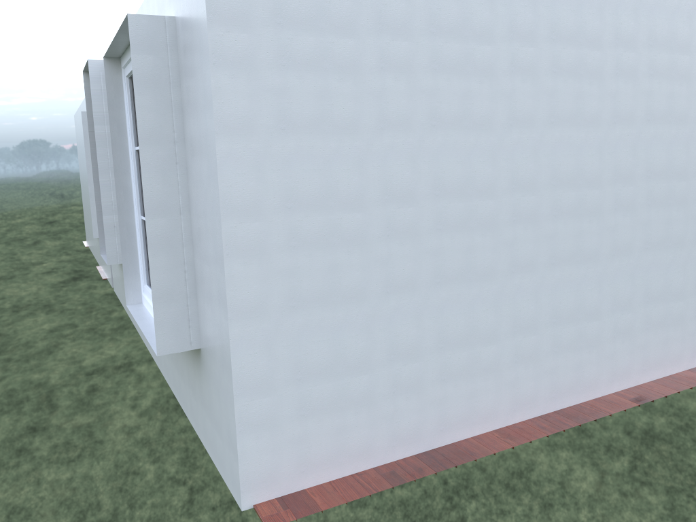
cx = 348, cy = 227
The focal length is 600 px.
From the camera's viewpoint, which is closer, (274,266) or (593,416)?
(274,266)

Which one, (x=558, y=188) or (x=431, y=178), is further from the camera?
(x=558, y=188)

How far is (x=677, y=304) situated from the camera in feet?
15.3

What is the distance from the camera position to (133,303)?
4.96 meters

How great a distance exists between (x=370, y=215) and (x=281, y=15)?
115 centimetres

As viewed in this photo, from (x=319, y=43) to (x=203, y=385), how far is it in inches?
85.8

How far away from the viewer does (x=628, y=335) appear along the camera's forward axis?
4.45m

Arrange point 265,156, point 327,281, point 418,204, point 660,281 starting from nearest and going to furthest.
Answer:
point 265,156 < point 327,281 < point 418,204 < point 660,281

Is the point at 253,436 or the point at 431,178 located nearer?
the point at 253,436

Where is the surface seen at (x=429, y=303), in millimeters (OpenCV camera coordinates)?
(488, 457, 3613)

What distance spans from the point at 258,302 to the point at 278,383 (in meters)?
0.46

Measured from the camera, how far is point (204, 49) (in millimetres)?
2961

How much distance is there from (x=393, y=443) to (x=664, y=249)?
2.58 meters

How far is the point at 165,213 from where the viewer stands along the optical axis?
3.55 metres

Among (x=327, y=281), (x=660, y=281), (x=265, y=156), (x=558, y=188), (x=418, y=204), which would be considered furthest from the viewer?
(x=660, y=281)

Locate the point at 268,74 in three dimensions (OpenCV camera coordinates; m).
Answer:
(-0.40, -0.77, 3.04)

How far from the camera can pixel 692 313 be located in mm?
4775

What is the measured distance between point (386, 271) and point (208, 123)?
50.4 inches

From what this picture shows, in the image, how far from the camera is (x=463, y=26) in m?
3.55

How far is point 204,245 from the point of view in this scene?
3362 millimetres

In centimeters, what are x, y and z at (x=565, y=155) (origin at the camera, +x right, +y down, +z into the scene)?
(145, -48, 401)

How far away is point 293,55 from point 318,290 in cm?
125

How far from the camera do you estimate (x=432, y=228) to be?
11.7ft
